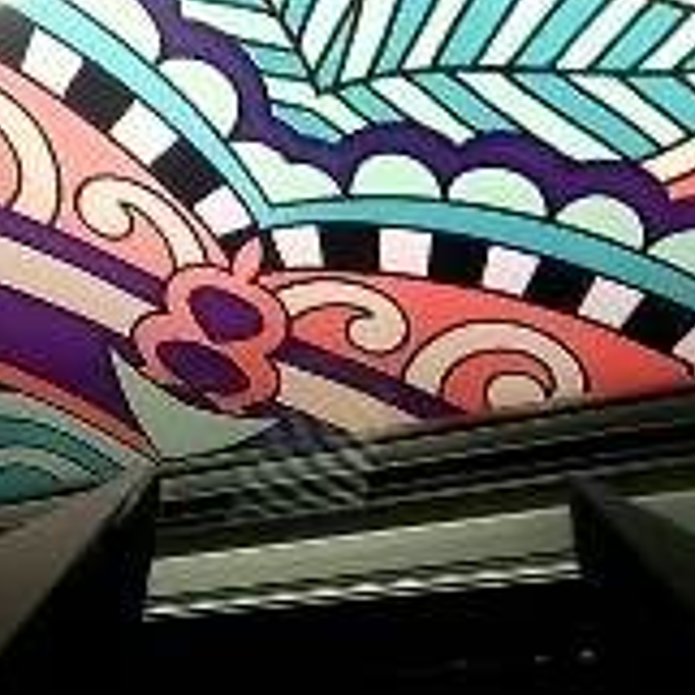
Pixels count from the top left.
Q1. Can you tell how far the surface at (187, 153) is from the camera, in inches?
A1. 12.0 inches

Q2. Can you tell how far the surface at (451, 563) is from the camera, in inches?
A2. 16.3 inches

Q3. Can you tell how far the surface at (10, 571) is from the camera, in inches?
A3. 3.3 inches

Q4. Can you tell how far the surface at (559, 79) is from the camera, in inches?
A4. 10.6 inches

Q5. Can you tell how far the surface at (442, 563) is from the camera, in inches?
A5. 16.3 inches

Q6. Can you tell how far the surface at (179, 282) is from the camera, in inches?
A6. 13.3 inches

